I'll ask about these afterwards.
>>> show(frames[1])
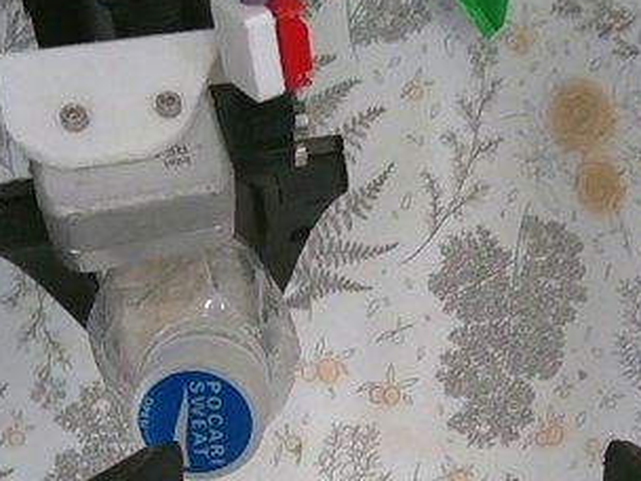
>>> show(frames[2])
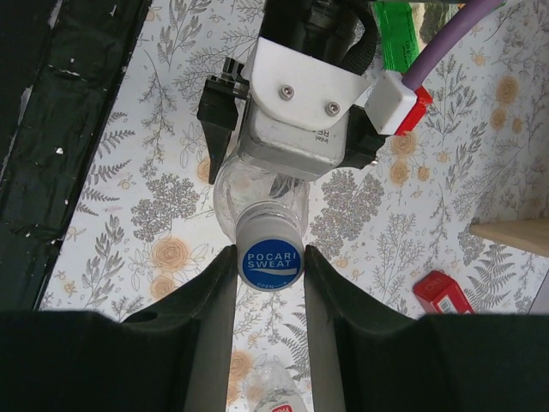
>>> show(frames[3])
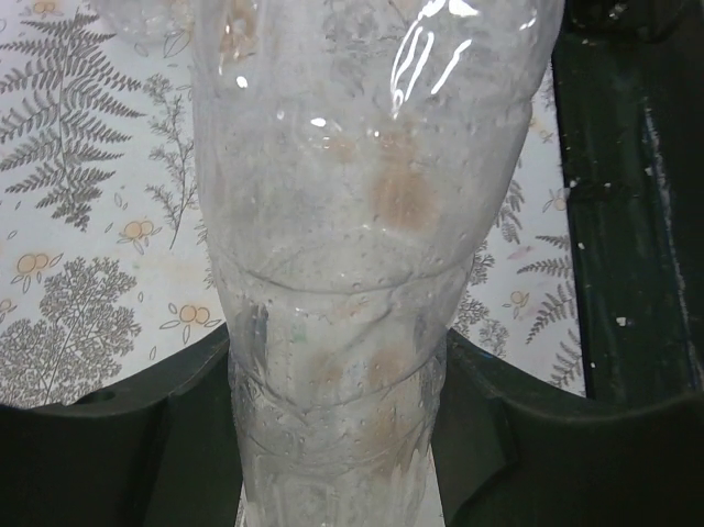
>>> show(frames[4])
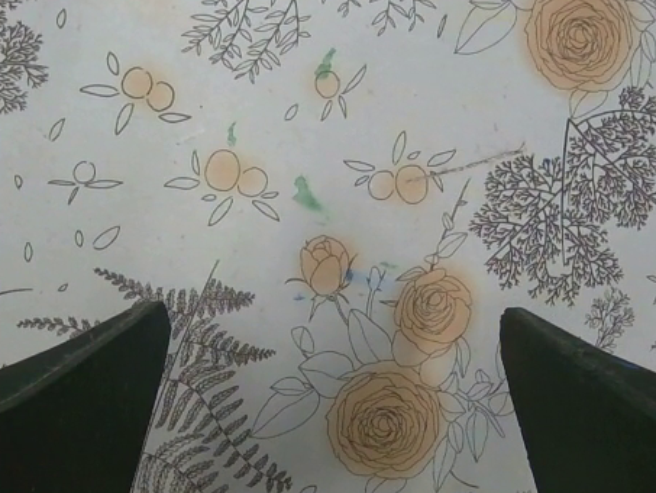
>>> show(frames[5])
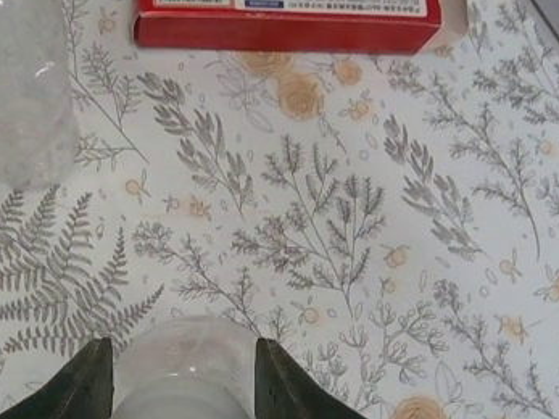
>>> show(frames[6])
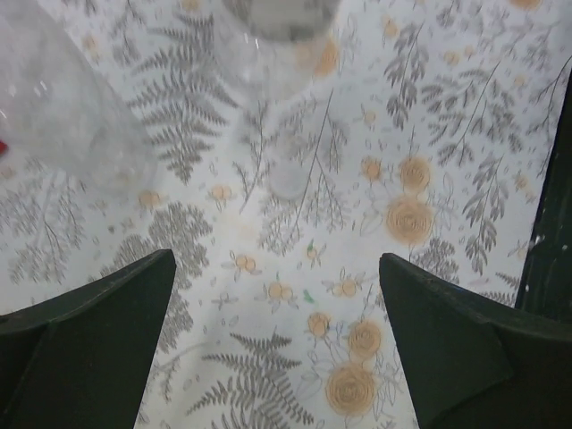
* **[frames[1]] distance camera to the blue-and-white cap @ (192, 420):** 178 mm.
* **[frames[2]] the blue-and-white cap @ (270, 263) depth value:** 137 mm.
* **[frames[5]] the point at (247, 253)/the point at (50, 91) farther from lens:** The point at (247, 253).
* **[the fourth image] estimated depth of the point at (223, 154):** 178 mm.
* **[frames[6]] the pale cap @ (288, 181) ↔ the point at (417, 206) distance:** 114 mm.
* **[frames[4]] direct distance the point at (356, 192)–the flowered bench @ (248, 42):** 58 mm.
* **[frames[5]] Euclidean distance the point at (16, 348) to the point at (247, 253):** 149 mm.
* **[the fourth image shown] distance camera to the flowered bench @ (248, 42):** 177 mm.
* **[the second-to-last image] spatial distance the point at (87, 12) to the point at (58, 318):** 195 mm.
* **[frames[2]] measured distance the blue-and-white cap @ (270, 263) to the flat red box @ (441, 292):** 403 mm.
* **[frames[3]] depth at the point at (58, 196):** 253 mm.
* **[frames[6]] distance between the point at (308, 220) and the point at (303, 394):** 139 mm.
